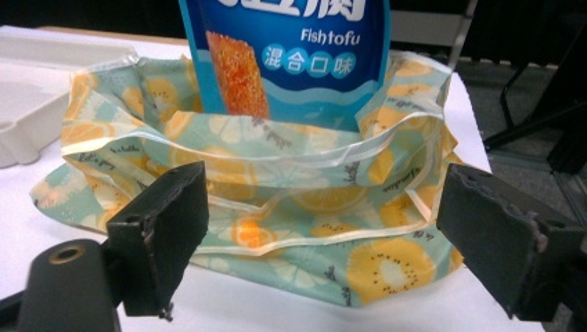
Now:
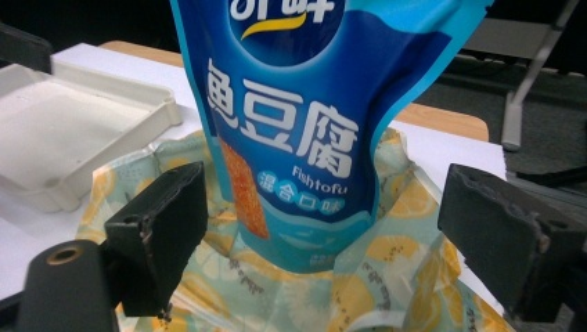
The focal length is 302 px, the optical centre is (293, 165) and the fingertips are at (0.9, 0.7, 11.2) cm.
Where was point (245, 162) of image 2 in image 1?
[247, 44]
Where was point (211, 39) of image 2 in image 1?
out of view
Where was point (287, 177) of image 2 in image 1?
[295, 45]
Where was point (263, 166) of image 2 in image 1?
[269, 39]
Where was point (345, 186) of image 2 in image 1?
[358, 33]
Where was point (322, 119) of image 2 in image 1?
out of view
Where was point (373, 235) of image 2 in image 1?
[386, 88]
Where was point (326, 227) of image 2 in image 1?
[336, 100]
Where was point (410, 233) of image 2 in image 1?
[420, 81]
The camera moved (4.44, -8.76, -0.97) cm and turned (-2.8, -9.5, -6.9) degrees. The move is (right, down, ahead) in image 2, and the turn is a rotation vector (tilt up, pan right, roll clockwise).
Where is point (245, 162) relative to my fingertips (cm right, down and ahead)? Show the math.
Same point in image 1: (247, 44)
Lens distortion: small
With the camera's turn undone = (247, 44) rotated by (2.8, 9.5, 6.9) degrees = (313, 26)
Shift in y = 26 - 162 = -136 px
Pixels from centre = 26 - 165 = -139 px
Depth = (focal length * move down - pixels from centre * move ahead) / shift = (302 * (-8.76) - (-139) * (-0.97)) / (-136) = (-2645.52 - 134.83) / (-136) = -2780.35 / (-136) = 20.4 cm
Right of the camera = (x - centre x) * depth / focal length = (245 - 293) * 20.4 / 302 = -3.2 cm
Down from the camera = (y - centre y) * depth / focal length = (162 - 165) * 20.4 / 302 = -0.2 cm
From the fingertips = (right, down, depth) - fingertips = (-3.2, -0.2, 20.4) - (0.9, 0.7, 11.2) = (-4.1, -0.9, 9.2) cm
Would closing now pinch that exact spot? no
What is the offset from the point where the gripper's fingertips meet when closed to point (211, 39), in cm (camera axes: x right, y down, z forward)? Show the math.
Same point in image 1: out of view, so can't triangulate
Depth ~ 17.9 cm
Right of the camera = (x - centre x) * depth / focal length = (211 - 293) * 17.9 / 302 = -4.9 cm
Down from the camera = (y - centre y) * depth / focal length = (39 - 165) * 17.9 / 302 = -7.5 cm
From the fingertips = (right, down, depth) - fingertips = (-4.9, -7.5, 17.9) - (0.9, 0.7, 11.2) = (-5.8, -8.2, 6.7) cm
Would closing now pinch that exact spot? no
